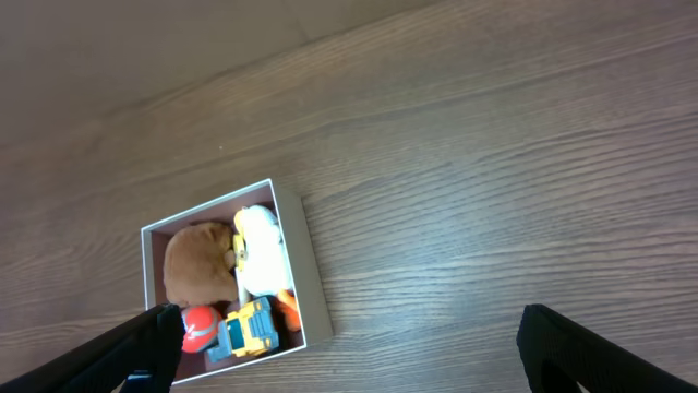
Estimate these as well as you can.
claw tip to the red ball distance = 39.1 centimeters
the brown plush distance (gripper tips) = 38.6 centimeters
